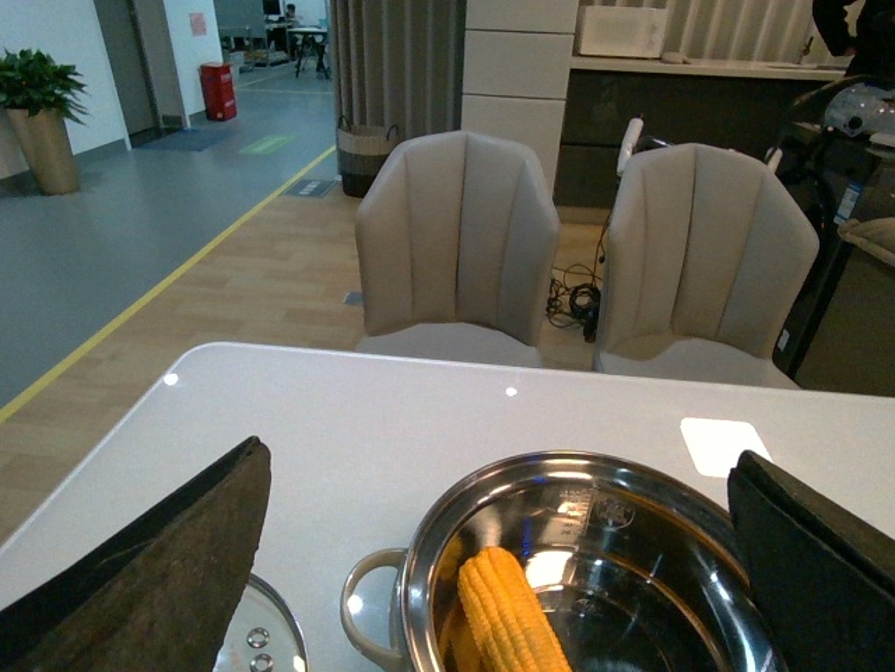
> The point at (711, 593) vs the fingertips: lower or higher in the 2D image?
The point at (711, 593) is lower in the 2D image.
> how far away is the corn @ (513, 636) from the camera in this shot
I'd say 329mm.
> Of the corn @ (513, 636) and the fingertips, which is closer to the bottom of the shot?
The corn @ (513, 636) is closer to the bottom edge than the fingertips.
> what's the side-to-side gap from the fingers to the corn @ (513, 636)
About 32mm to the right.
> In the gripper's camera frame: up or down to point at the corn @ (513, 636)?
Down, in the camera frame.
